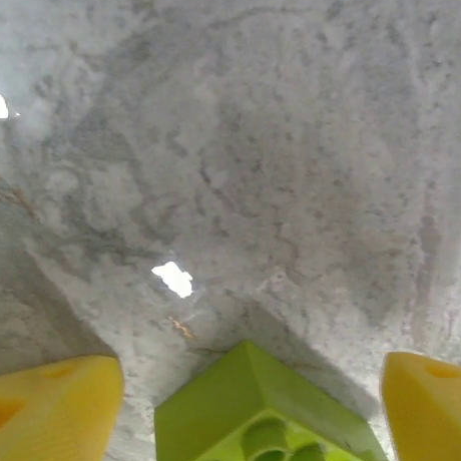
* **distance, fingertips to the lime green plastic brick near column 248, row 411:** 13 mm
